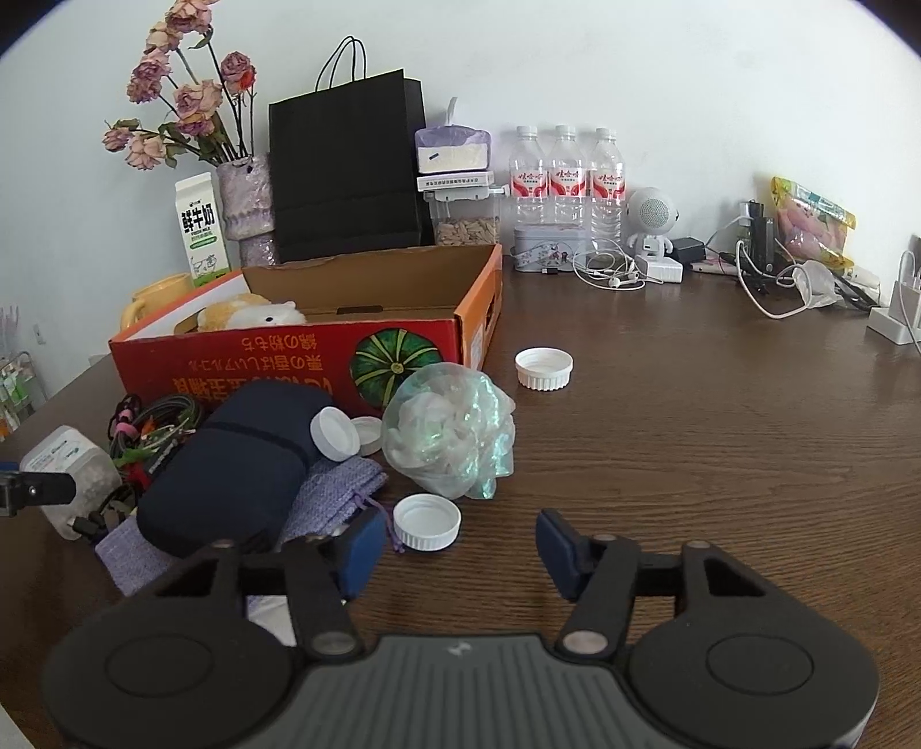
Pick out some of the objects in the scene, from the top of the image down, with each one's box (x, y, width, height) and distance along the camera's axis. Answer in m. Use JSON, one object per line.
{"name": "black paper bag", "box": [269, 70, 164, 192], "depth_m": 0.563}
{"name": "clear water bottle", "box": [549, 125, 38, 100], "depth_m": 0.581}
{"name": "clear water bottle", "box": [509, 126, 38, 98], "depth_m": 0.594}
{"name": "clear water bottle", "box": [589, 128, 37, 120], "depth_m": 0.566}
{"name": "flower vase", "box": [217, 155, 63, 112], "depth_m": 0.584}
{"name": "white milk carton", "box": [176, 173, 54, 114], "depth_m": 0.587}
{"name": "clear plastic container", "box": [425, 186, 83, 59], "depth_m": 0.586}
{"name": "white small fan", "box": [627, 188, 52, 70], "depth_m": 0.572}
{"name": "red cardboard box", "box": [109, 245, 393, 172], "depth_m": 0.449}
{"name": "plush toy", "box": [198, 293, 108, 39], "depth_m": 0.365}
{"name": "white plastic cap", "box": [515, 347, 59, 44], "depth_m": 0.313}
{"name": "white plastic cap", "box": [310, 406, 50, 56], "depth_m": 0.221}
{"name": "white plastic cap", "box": [352, 417, 30, 39], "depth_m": 0.256}
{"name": "purple cloth", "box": [96, 457, 290, 139], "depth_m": 0.197}
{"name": "white plastic cap", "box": [393, 494, 68, 57], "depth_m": 0.189}

